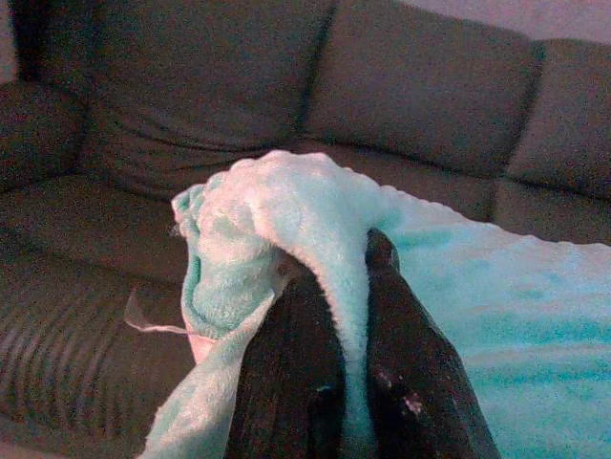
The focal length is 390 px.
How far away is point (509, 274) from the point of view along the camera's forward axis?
0.382ft

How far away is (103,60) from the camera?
0.898 metres

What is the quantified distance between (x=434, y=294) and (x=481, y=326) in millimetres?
15

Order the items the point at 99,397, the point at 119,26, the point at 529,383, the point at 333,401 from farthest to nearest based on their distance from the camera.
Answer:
the point at 119,26, the point at 99,397, the point at 529,383, the point at 333,401

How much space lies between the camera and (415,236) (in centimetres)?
12.4

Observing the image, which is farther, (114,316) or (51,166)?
(51,166)

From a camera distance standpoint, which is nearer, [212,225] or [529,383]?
[529,383]

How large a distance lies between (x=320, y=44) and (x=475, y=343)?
93.3cm

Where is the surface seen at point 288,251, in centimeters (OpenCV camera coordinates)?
(-0.4, 0.5, 8.0)

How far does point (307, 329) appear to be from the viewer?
64 mm

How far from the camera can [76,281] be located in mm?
659

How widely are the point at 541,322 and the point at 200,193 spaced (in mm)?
117

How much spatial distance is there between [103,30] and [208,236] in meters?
1.001

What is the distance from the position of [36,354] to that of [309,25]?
0.833 meters

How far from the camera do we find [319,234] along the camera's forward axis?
0.077 metres

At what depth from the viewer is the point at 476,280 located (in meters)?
0.114

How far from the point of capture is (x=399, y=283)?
7.3 centimetres

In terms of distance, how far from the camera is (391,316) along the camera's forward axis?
0.066 meters

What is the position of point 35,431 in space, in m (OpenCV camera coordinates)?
(-0.439, 0.326, 0.624)

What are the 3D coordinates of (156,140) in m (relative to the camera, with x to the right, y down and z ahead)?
(-0.358, -0.208, 0.908)

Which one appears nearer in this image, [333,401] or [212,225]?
[333,401]

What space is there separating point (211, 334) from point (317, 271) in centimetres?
6.5

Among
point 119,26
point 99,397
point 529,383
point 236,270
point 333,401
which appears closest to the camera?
point 333,401
